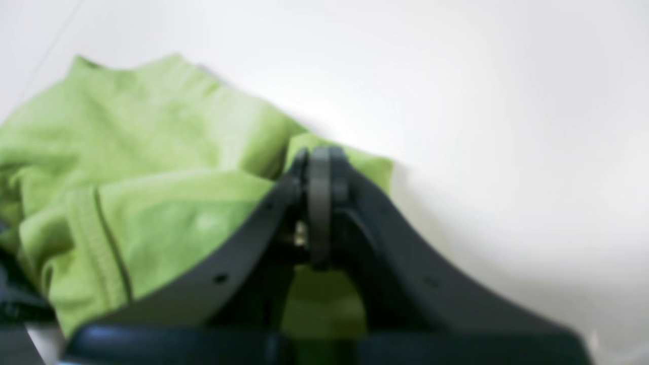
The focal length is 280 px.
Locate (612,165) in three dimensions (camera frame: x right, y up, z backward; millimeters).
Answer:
(114, 7, -108)

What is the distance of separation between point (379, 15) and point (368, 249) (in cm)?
11.9

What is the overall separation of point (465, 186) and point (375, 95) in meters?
0.06

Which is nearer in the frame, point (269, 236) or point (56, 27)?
point (269, 236)

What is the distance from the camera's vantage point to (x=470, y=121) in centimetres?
12.2

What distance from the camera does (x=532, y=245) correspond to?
114mm

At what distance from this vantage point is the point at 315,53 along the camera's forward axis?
0.471ft

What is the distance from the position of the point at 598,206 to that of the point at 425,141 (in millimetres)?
71

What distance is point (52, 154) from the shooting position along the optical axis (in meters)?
0.16

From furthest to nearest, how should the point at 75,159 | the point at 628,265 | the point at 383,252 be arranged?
the point at 75,159 > the point at 628,265 > the point at 383,252

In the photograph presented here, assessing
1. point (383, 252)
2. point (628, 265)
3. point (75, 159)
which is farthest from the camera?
point (75, 159)

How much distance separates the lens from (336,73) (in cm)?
14.0

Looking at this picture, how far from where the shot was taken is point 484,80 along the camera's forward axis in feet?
0.40

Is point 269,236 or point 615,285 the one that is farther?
point 615,285

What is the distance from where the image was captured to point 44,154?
6.31 inches

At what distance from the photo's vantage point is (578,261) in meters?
0.11

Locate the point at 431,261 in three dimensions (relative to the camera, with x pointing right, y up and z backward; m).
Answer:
(0.024, -0.018, -0.064)

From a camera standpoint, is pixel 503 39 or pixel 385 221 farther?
pixel 503 39

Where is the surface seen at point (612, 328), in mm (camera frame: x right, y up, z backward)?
(108, -55, -103)

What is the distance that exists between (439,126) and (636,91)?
0.07 metres

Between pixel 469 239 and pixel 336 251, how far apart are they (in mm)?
63

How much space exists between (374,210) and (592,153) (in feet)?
0.33

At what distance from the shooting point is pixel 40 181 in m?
0.16
